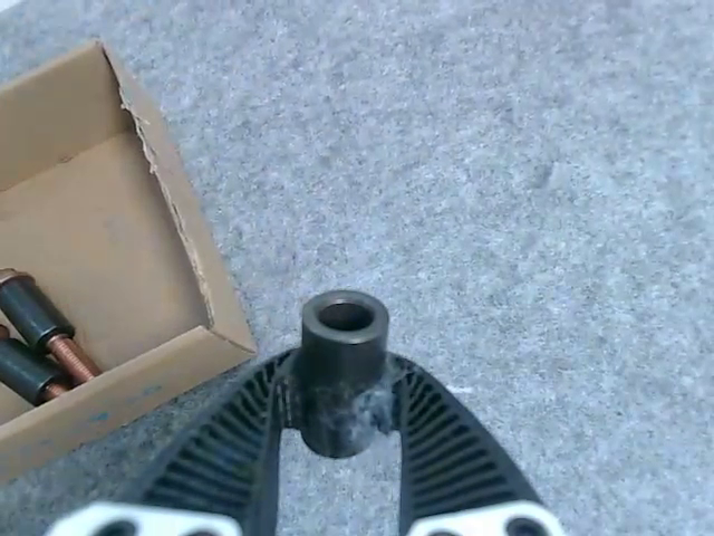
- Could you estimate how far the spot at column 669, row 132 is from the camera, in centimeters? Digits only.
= 23.2
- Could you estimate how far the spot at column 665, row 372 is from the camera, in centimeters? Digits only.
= 19.9
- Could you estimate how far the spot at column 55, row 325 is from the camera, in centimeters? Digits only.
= 22.5
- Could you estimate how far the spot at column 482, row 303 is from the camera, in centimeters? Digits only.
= 21.8
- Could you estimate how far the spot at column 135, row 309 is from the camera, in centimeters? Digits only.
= 23.6
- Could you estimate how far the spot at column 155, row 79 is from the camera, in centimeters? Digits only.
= 28.5
